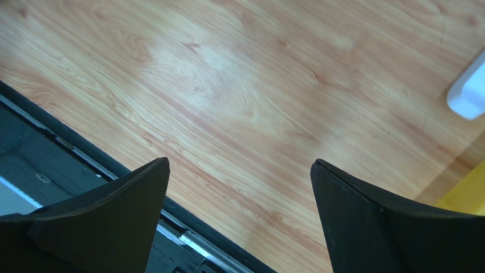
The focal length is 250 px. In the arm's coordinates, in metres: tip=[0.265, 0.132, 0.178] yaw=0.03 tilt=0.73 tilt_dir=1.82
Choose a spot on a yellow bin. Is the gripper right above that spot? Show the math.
Yellow bin: at (468, 198)
Where the gripper would land: (265, 128)
Offset right in the picture ≈ 0.204 m
Offset up in the picture ≈ -0.061 m
Picture right, in the arm's axes = (cos(yaw), sin(yaw)) = (cos(0.03), sin(0.03)) = (1.000, 0.030)
Picture up, in the arm's axes = (-sin(yaw), cos(yaw)) = (-0.030, 1.000)
Move = offset right × picture right + offset up × picture up = 0.204 × (1.000, 0.030) + (-0.061) × (-0.030, 1.000) = (0.206, -0.055) m
New position = tip + move = (0.265, 0.132) + (0.206, -0.055) = (0.471, 0.077) m
Length of the move = √(0.206² + (-0.055)²) = 0.213 m
Lined up (within 0.02 m)? 0.213 ≥ 0.02, so no
